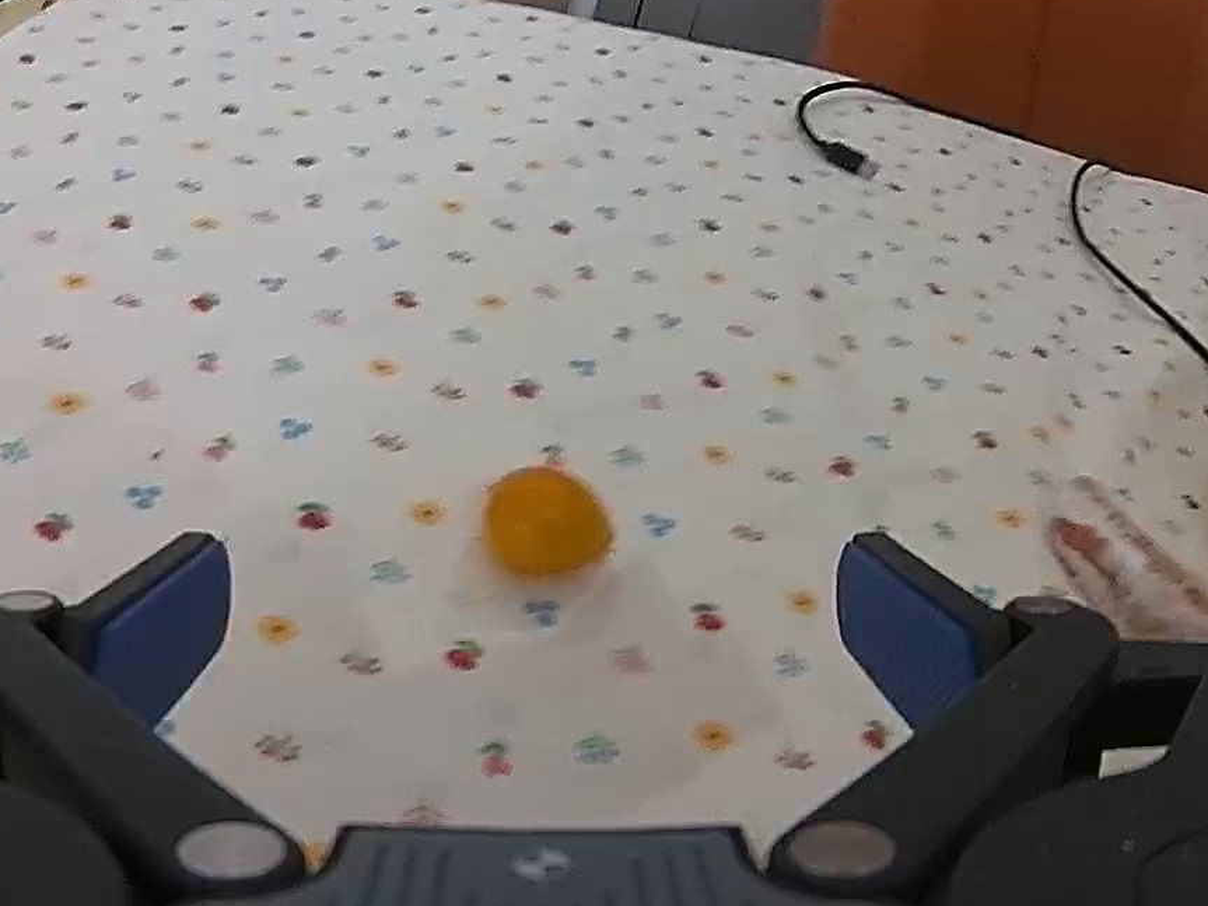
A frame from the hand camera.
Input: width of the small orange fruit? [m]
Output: 0.028 m
